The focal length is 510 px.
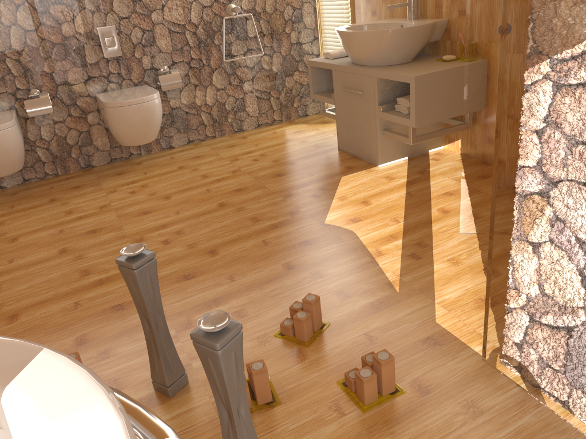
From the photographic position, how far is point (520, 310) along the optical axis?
1.30 metres

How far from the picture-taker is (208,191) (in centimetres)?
301

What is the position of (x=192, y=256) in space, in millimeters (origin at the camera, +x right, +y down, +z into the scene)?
(-453, 169, 2289)

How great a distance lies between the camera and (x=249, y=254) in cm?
225

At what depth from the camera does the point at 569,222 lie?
43.1 inches

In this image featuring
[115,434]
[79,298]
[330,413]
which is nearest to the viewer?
[115,434]

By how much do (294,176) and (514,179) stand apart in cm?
196

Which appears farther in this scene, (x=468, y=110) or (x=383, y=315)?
(x=468, y=110)

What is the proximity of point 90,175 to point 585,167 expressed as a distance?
325 cm

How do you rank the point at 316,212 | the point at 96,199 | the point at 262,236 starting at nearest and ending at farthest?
the point at 262,236
the point at 316,212
the point at 96,199

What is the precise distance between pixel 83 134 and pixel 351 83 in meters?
1.92

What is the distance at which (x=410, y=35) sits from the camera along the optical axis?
109 inches

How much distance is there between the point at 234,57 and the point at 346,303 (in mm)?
2667

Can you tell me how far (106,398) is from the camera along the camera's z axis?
543 mm

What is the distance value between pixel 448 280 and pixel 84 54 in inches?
112

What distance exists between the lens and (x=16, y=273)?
2.34 meters

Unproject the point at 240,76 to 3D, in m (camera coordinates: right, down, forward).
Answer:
(-0.41, -1.12, 3.97)

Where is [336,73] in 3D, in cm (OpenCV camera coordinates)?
(27, -92, 320)

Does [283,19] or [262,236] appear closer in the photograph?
[262,236]

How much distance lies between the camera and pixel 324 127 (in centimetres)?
401

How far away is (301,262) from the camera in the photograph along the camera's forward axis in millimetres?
2133

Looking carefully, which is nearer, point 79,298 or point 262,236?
point 79,298

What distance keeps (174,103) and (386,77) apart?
5.76ft
